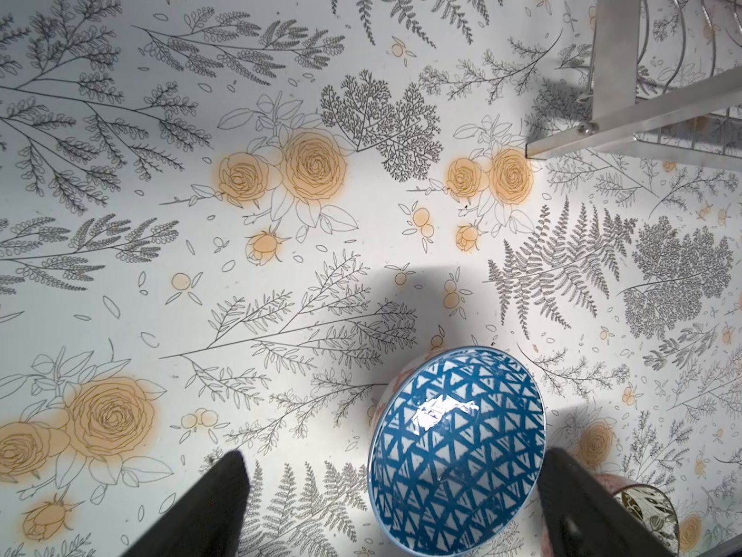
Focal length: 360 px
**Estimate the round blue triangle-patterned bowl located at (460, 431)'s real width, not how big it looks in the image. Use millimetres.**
103 millimetres

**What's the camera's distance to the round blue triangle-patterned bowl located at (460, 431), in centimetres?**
25.5 centimetres

